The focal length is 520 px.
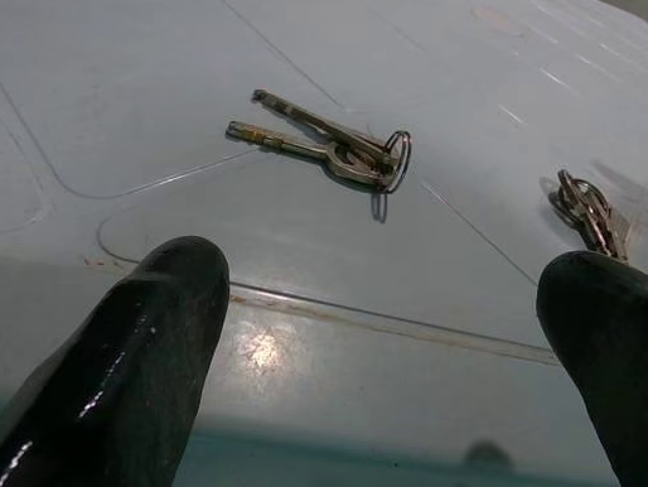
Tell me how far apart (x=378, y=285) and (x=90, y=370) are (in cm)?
8.7

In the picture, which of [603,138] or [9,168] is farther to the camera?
[603,138]

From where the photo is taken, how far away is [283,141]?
0.17 meters

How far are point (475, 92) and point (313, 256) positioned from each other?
7.08 inches

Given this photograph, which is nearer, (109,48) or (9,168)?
(9,168)

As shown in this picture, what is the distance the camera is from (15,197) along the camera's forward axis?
0.12 meters

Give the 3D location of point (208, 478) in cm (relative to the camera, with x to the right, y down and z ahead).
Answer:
(-2.2, 4.4, 9.9)

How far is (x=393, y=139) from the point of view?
19.2cm

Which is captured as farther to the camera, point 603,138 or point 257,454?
point 603,138

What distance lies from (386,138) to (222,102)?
0.06m

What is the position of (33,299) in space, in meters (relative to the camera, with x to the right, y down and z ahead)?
(-0.057, 0.011, 0.103)

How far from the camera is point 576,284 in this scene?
0.09m

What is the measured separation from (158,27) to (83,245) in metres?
0.12

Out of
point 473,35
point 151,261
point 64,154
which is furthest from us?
point 473,35

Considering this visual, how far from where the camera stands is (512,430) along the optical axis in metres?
0.12

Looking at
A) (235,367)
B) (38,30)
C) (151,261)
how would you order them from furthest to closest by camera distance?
1. (38,30)
2. (235,367)
3. (151,261)

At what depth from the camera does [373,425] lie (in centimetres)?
10.8

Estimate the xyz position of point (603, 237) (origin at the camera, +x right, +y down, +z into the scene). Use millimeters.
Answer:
(108, -2, 190)

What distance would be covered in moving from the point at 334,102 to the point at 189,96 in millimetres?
60

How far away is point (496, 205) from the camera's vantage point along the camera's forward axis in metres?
0.19

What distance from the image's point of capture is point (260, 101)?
0.609 ft

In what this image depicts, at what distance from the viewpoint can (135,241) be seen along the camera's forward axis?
12.2 cm
